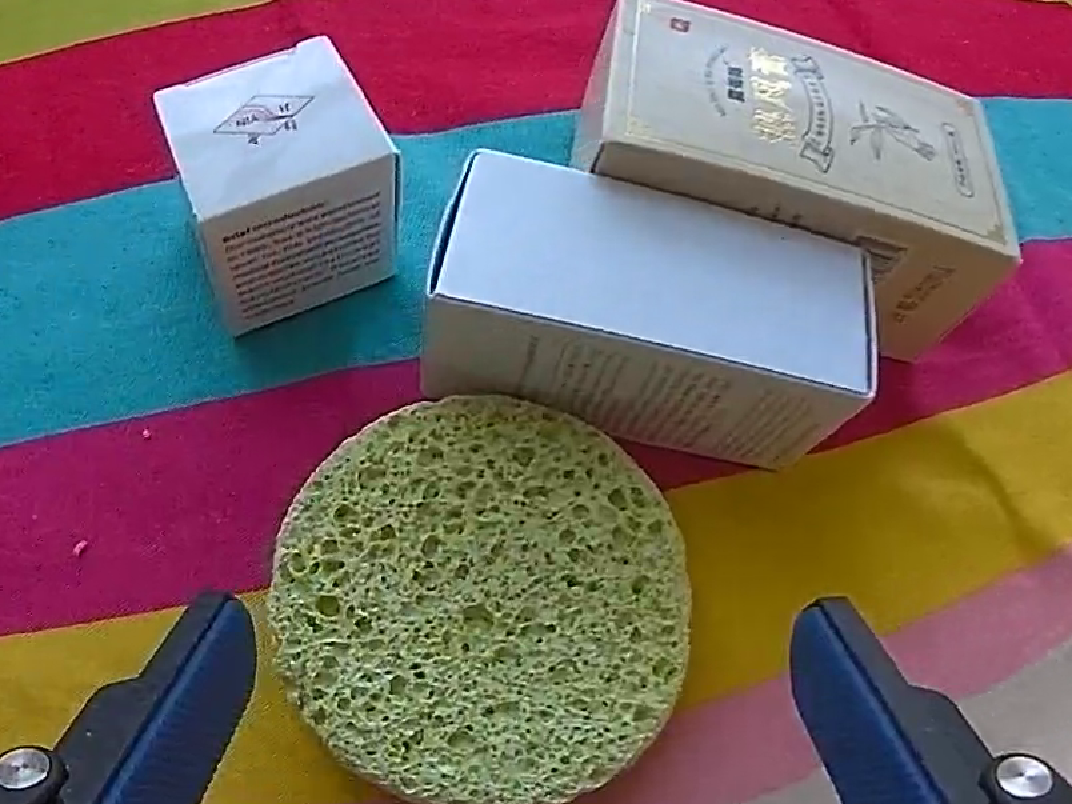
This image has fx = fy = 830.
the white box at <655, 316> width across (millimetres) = 49
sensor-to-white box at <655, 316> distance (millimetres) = 141
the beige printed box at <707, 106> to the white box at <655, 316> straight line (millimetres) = 47
